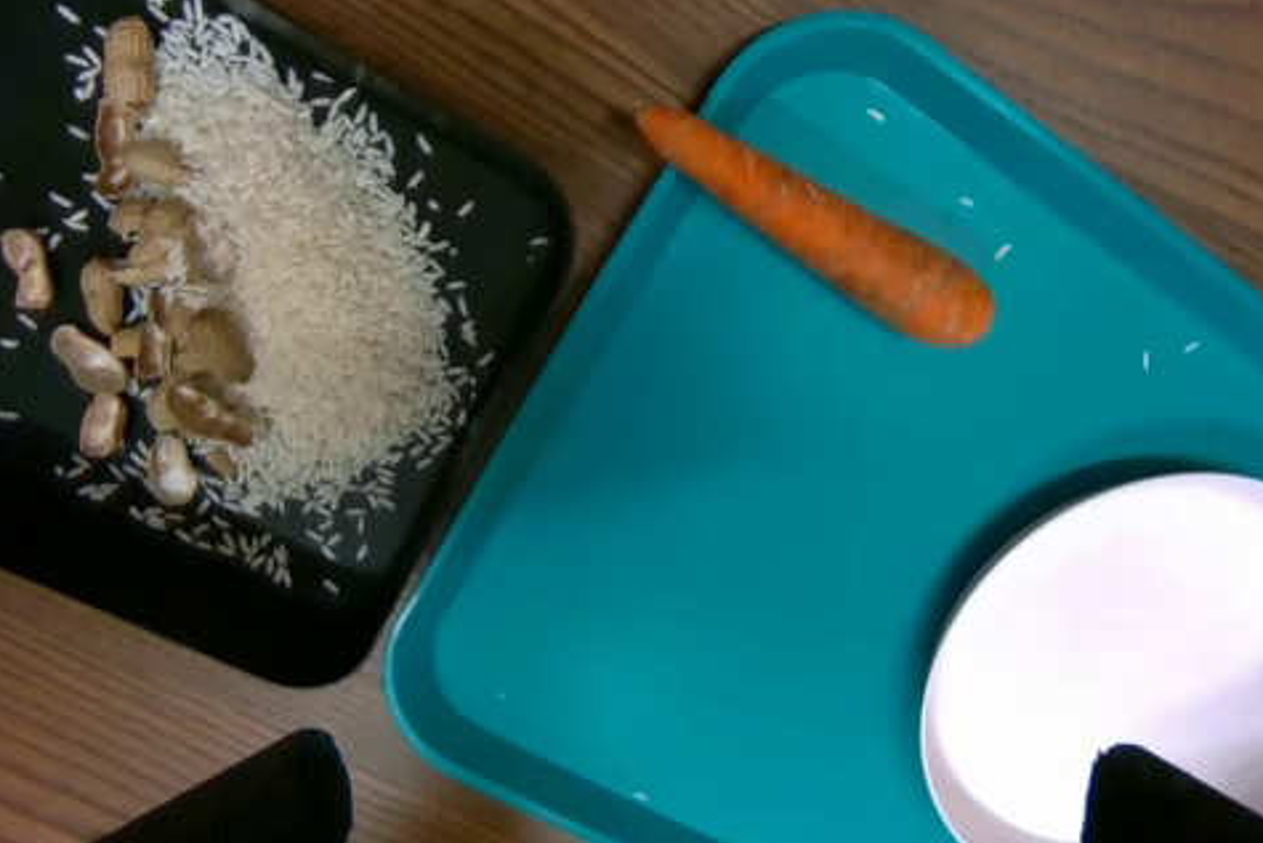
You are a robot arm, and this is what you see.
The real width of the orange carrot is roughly 0.021 meters.
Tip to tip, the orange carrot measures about 0.127 meters.
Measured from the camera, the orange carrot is 0.266 meters away.
